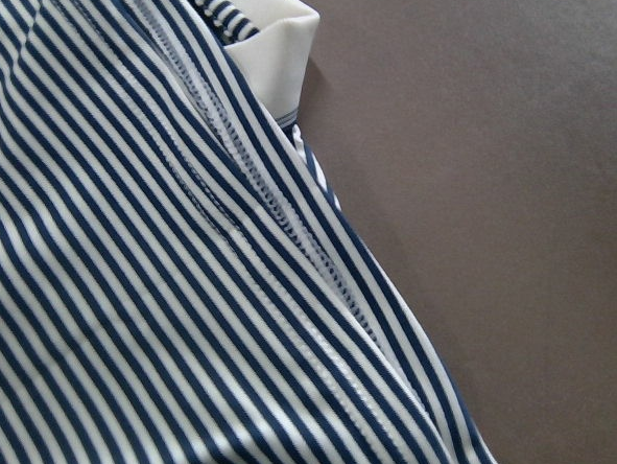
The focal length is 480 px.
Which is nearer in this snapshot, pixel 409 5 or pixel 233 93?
pixel 233 93

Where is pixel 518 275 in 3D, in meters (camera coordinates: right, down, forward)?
(0.075, 0.016, 0.174)

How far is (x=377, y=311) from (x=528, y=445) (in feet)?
0.212

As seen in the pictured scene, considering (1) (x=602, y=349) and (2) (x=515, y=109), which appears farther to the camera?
(2) (x=515, y=109)

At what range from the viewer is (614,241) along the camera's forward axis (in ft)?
0.582

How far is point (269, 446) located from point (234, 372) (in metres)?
0.025

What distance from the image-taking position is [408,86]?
0.646 feet

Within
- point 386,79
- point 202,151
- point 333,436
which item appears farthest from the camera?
point 386,79

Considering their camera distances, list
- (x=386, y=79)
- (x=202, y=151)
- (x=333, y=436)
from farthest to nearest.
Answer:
(x=386, y=79) → (x=202, y=151) → (x=333, y=436)

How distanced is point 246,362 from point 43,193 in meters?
0.097

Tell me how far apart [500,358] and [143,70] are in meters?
0.168

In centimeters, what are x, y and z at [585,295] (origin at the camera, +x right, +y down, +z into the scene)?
(9.8, 2.2, 17.2)

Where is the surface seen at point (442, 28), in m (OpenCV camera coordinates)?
(0.056, -0.086, 0.205)

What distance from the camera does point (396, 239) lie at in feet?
0.585

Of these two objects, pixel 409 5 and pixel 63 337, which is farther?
pixel 409 5

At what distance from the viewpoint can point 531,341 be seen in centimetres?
16.7

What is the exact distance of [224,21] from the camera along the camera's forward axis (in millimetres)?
193

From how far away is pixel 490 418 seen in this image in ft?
0.525

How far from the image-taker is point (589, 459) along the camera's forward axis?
0.156 m

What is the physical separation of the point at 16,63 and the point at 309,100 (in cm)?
11.6

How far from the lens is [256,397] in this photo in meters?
0.154

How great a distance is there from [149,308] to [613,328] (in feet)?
0.526

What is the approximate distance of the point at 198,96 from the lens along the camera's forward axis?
0.592ft
